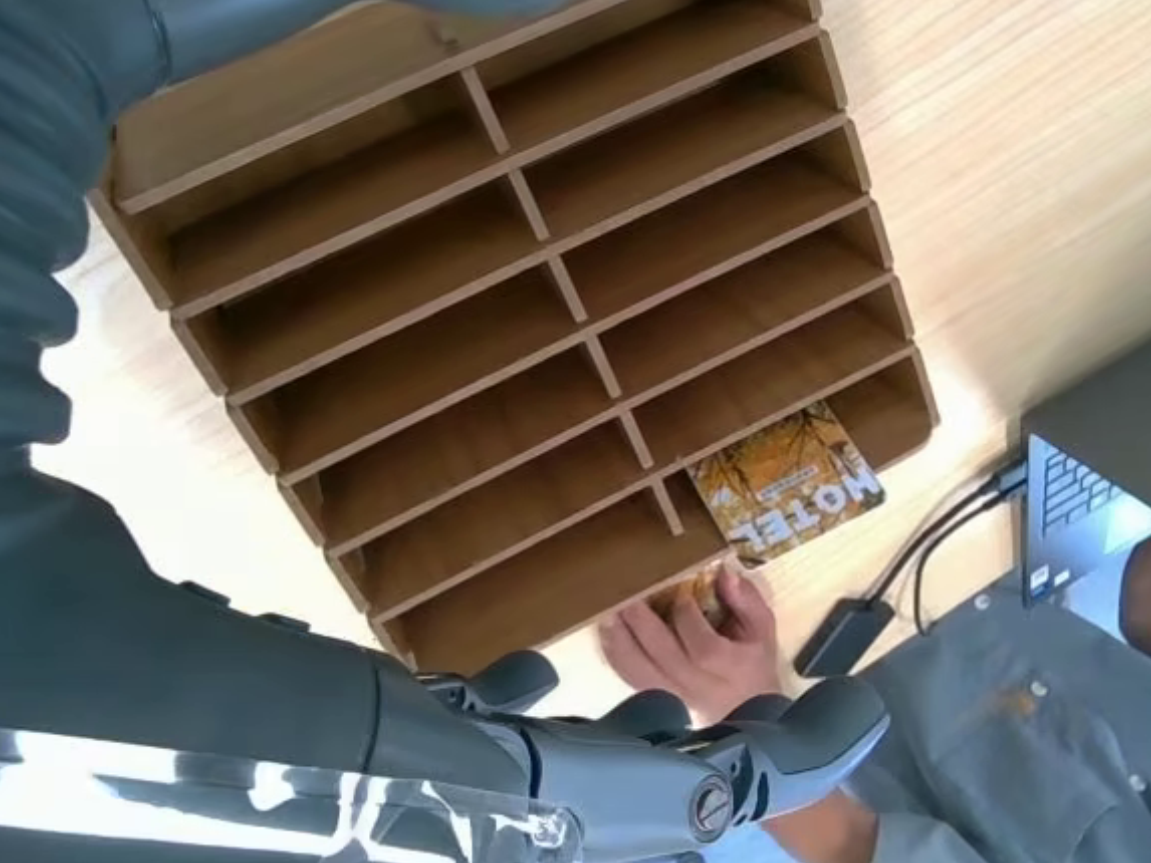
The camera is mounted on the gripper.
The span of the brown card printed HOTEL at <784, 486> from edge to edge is 0.06 metres.
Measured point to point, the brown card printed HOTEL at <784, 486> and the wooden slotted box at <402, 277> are 0.14 metres apart.
